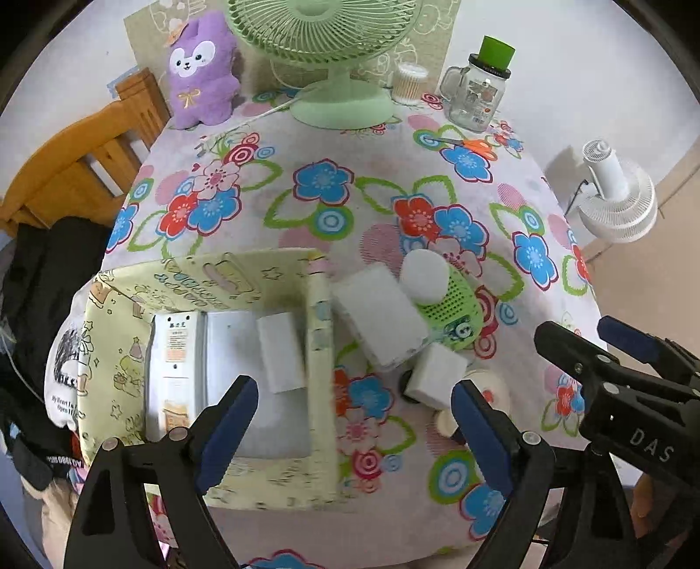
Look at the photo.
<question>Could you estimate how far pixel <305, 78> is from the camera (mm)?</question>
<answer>Approximately 373 mm</answer>
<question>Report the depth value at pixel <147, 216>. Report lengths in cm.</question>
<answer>Approximately 27.8 cm</answer>
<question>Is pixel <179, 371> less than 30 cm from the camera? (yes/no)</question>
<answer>Yes</answer>
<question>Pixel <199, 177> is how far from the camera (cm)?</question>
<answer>Approximately 30.1 cm</answer>
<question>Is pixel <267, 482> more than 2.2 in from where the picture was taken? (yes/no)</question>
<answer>Yes</answer>
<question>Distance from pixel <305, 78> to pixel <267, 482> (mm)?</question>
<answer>Approximately 597 mm</answer>
